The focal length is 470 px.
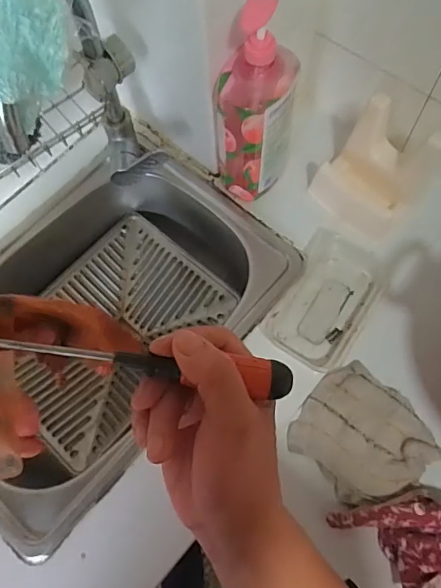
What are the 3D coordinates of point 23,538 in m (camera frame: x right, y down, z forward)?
(-0.238, 0.296, 0.565)

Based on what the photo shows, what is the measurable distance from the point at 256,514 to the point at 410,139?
0.605 meters

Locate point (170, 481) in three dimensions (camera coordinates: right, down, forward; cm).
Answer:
(-3.3, 12.6, 31.5)

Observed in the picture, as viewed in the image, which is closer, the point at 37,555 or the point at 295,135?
the point at 37,555

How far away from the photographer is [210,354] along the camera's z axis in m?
0.279

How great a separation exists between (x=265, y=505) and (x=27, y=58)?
40.2 centimetres

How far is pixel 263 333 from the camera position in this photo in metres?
0.648

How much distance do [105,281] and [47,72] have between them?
1.444 ft

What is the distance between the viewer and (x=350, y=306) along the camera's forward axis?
2.158ft

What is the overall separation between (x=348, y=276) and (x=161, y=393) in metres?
0.441

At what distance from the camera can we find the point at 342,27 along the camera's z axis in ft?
2.022

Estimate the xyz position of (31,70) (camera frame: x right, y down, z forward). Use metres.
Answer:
(-0.167, -0.197, 0.408)

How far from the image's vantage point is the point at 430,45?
56.4 cm

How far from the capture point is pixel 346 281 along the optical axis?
0.673 meters

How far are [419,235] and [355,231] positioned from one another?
89 mm

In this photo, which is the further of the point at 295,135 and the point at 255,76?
the point at 295,135

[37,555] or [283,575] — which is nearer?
[283,575]

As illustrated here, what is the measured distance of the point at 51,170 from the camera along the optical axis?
75.1 cm

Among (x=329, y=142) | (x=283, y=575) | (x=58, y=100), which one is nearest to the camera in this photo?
(x=283, y=575)

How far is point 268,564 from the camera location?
0.281 m

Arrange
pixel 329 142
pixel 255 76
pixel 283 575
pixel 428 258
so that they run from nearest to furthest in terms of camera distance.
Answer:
1. pixel 283 575
2. pixel 255 76
3. pixel 428 258
4. pixel 329 142

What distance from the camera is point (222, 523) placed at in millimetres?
284

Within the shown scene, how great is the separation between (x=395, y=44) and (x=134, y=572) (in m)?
0.723
